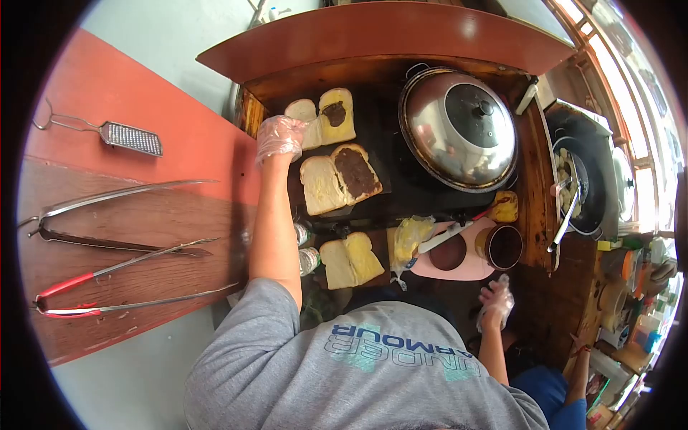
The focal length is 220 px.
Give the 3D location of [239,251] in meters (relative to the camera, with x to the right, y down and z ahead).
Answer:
(-0.272, 0.068, 0.465)

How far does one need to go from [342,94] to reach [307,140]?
6.08 inches

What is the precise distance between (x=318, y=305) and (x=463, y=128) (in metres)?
0.849

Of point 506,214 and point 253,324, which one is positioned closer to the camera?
point 253,324

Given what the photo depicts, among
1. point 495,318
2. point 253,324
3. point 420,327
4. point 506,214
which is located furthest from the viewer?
point 506,214

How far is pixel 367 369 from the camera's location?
8.60 inches

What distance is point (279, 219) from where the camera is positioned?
1.301ft

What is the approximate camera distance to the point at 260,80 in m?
0.465

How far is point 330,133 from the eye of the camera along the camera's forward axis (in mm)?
526

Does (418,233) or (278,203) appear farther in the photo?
(418,233)

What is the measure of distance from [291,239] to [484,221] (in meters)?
0.597

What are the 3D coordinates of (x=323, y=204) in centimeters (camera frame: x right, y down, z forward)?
(-7.7, -4.4, 53.1)

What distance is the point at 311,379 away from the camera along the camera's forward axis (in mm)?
194

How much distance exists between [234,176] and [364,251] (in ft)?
1.382

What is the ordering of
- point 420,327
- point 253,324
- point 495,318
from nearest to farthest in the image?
point 253,324 < point 420,327 < point 495,318

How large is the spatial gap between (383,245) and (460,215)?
0.839 feet

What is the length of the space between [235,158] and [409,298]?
115.6 cm

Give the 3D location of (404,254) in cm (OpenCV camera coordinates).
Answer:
(14.3, 9.7, 63.7)

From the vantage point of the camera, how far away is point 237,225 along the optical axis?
1.497 feet

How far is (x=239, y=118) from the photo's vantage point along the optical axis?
1.555 ft

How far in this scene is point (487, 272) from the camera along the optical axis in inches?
25.27

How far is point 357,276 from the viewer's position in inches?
26.33

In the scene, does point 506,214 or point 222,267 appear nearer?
point 222,267
